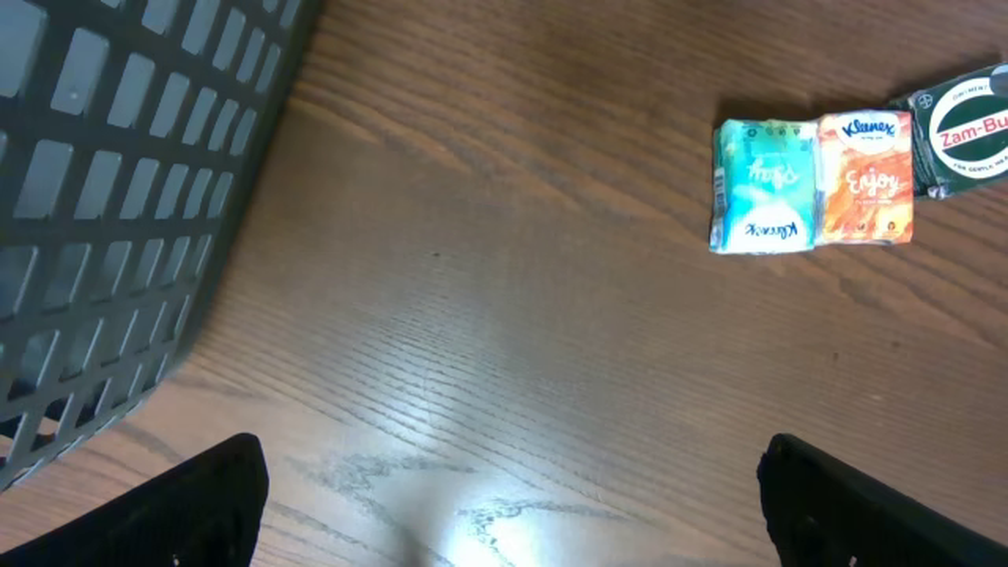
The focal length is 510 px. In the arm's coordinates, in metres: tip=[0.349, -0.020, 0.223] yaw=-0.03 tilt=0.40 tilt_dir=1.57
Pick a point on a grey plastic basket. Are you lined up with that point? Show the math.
Grey plastic basket: pixel (145, 84)
Where the gripper would land: (510, 316)
Error right in the image ≈ -0.133 m
Error up in the image ≈ 0.099 m
Image right, in the arm's axes = (cos(yaw), sin(yaw)) = (cos(-0.03), sin(-0.03)) = (1.000, -0.030)
Image up, in the arm's axes = (-sin(yaw), cos(yaw)) = (0.030, 1.000)
Move = error right × image right + error up × image up = -0.133 × (1.000, -0.030) + 0.099 × (0.030, 1.000) = (-0.130, 0.103) m
Goal = tip + move = (0.349, -0.020) + (-0.130, 0.103) = (0.219, 0.083) m
Length of the move = √((-0.130)² + 0.103²) = 0.166 m
Lined up (within 0.02 m)? 0.166 ≥ 0.02, so no
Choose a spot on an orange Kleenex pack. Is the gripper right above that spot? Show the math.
Orange Kleenex pack: pixel (867, 139)
Where the gripper would land: (510, 316)
Error right in the image ≈ 0.196 m
Error up in the image ≈ 0.106 m
Image right, in the arm's axes = (cos(yaw), sin(yaw)) = (cos(-0.03), sin(-0.03)) = (1.000, -0.030)
Image up, in the arm's axes = (-sin(yaw), cos(yaw)) = (0.030, 1.000)
Move = error right × image right + error up × image up = 0.196 × (1.000, -0.030) + 0.106 × (0.030, 1.000) = (0.199, 0.100) m
Goal = tip + move = (0.349, -0.020) + (0.199, 0.100) = (0.548, 0.080) m
Length of the move = √(0.199² + 0.100²) = 0.223 m
Lined up (within 0.02 m)? 0.223 ≥ 0.02, so no
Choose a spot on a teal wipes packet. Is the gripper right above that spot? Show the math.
Teal wipes packet: pixel (767, 197)
Where the gripper would land: (510, 316)
Error right in the image ≈ 0.143 m
Error up in the image ≈ 0.072 m
Image right, in the arm's axes = (cos(yaw), sin(yaw)) = (cos(-0.03), sin(-0.03)) = (1.000, -0.030)
Image up, in the arm's axes = (-sin(yaw), cos(yaw)) = (0.030, 1.000)
Move = error right × image right + error up × image up = 0.143 × (1.000, -0.030) + 0.072 × (0.030, 1.000) = (0.145, 0.068) m
Goal = tip + move = (0.349, -0.020) + (0.145, 0.068) = (0.494, 0.048) m
Length of the move = √(0.145² + 0.068²) = 0.160 m
Lined up (within 0.02 m)? 0.160 ≥ 0.02, so no
